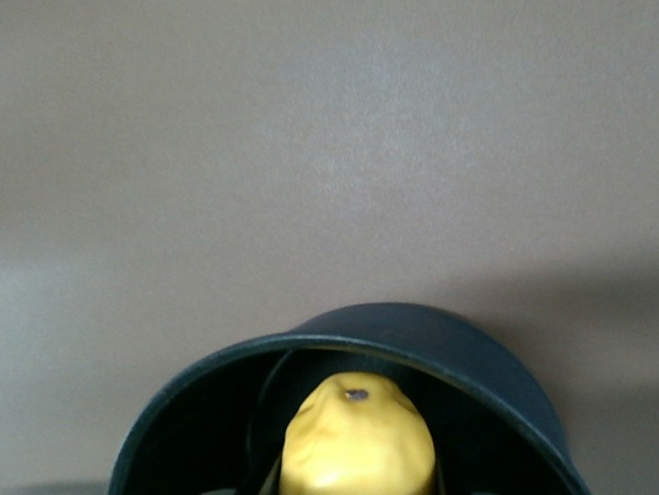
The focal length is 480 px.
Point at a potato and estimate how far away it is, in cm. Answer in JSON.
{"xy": [357, 473], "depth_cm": 12.7}
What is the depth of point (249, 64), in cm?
22.0
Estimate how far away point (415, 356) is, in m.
0.132
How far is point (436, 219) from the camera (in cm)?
21.1
